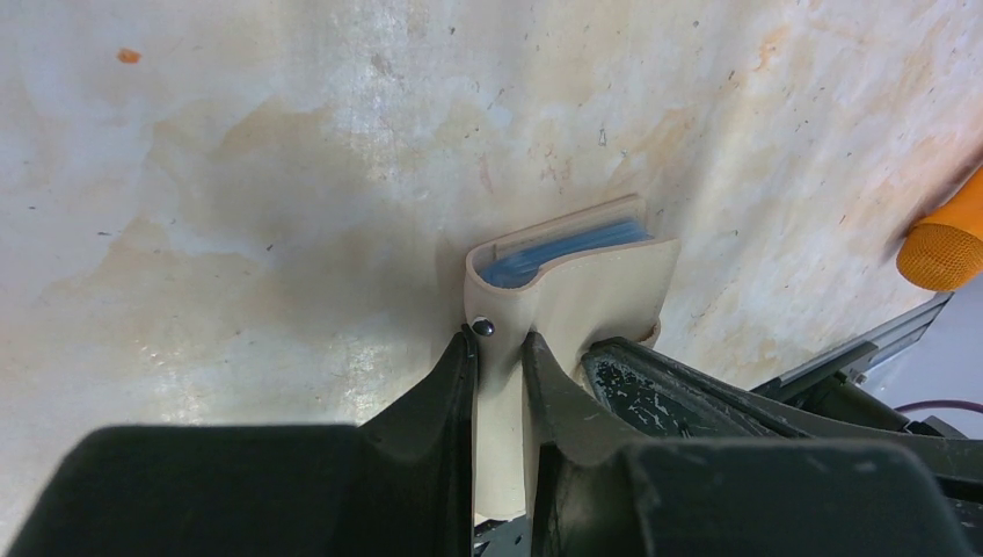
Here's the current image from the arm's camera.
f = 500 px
the beige card holder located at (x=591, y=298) left/right of gripper:
right
forward end effector travel left to the beige card holder:
1.3 cm
